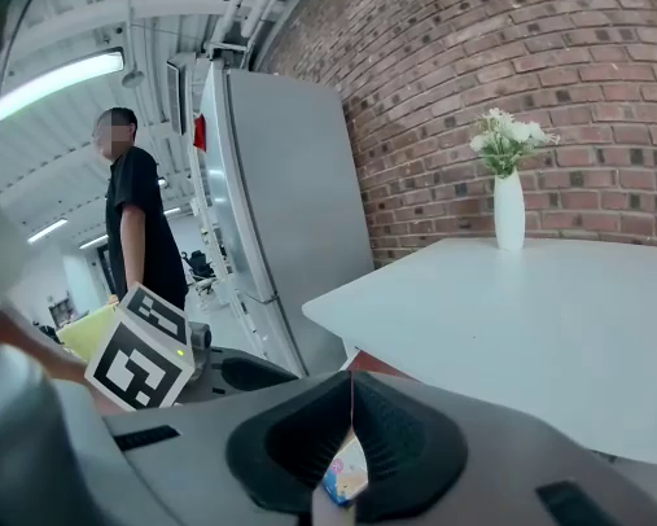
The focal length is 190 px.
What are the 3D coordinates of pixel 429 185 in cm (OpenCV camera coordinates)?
(36.9, -29.7, 65.8)

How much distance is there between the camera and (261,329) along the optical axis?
850 mm

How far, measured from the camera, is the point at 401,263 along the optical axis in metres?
0.48

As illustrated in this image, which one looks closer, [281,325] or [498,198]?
[498,198]

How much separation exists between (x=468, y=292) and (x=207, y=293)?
522.4cm

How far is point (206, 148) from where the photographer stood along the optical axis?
2.302ft

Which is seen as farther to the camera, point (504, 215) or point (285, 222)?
point (285, 222)

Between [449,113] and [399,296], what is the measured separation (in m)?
0.66

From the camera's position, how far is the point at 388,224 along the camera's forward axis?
88.2 centimetres

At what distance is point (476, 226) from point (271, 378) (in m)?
0.71

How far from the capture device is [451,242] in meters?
0.57

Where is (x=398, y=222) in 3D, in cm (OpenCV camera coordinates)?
(30.4, -18.4, 82.5)

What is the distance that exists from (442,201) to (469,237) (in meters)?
0.17

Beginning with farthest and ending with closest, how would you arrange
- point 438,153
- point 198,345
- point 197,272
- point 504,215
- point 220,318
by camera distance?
point 197,272
point 220,318
point 438,153
point 504,215
point 198,345

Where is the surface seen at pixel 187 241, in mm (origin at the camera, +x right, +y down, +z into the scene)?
(-3875, -633, 4939)

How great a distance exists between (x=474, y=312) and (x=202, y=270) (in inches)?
216.70

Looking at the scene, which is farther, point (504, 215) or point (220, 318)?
point (220, 318)

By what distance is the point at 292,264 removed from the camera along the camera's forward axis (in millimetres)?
694

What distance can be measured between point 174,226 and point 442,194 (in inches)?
243.36

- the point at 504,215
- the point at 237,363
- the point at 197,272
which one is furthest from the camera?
the point at 197,272

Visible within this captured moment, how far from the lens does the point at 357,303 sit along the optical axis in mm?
320

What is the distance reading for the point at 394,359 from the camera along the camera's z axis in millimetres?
170

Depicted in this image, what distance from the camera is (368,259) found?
930mm
